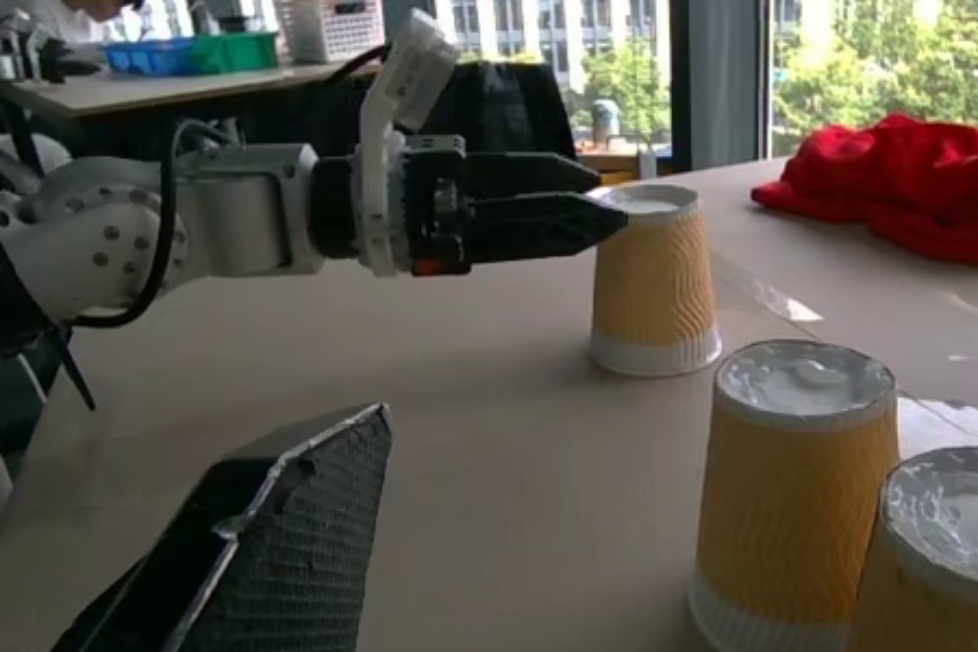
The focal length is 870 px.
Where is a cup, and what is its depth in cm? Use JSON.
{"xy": [655, 290], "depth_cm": 42.0}
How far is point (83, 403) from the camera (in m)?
0.473
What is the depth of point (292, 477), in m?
0.076
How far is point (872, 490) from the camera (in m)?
0.246
